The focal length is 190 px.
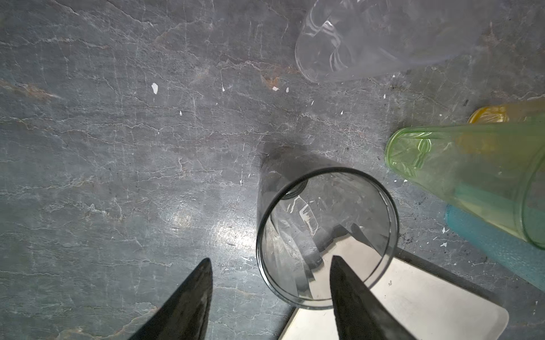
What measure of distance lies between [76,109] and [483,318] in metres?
0.676

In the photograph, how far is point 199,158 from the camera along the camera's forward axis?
0.225 m

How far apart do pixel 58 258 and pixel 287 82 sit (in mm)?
336

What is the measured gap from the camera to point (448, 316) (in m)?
0.329

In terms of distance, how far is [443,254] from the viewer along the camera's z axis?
30.4 centimetres

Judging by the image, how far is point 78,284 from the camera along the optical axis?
9.36 inches

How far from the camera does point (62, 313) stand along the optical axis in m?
0.243

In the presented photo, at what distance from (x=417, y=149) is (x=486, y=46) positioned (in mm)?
175

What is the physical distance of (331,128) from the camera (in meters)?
0.238

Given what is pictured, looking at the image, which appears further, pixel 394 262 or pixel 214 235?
pixel 394 262

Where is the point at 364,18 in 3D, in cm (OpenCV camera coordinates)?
(10.4, -15.2, 21.7)

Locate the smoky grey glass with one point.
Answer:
[294,206]

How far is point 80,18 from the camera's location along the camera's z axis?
185mm

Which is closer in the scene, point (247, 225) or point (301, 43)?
point (301, 43)

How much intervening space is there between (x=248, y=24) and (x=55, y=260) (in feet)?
1.120

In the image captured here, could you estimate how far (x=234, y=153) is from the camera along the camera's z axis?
22.9 centimetres

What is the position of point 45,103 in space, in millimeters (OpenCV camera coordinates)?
(-232, -55, 195)

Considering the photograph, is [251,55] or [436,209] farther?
[436,209]
